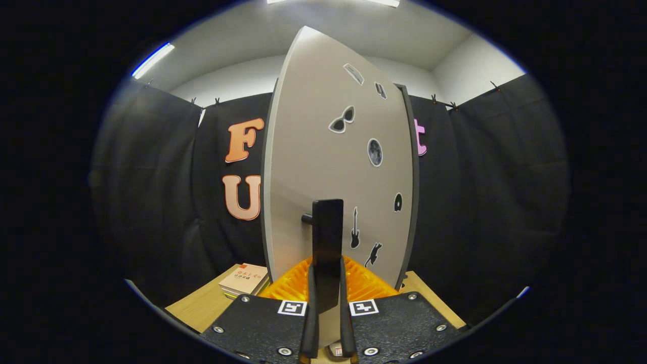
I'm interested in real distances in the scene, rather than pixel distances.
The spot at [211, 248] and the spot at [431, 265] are 140.4 centimetres apart.
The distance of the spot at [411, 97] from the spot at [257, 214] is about 122.1 centimetres.
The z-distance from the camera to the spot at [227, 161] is 86.8 centimetres.
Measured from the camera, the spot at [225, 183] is 84.5 centimetres away.
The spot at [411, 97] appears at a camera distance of 82.9 centimetres.
